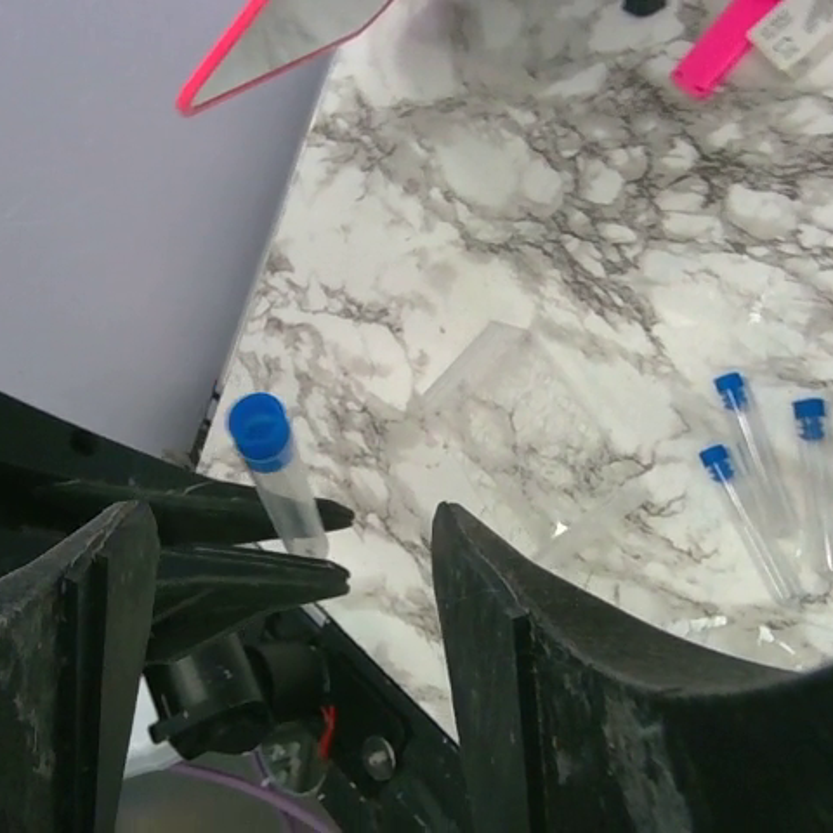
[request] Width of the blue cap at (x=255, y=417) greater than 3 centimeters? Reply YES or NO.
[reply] NO
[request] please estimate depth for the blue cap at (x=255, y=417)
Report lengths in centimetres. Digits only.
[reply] 16
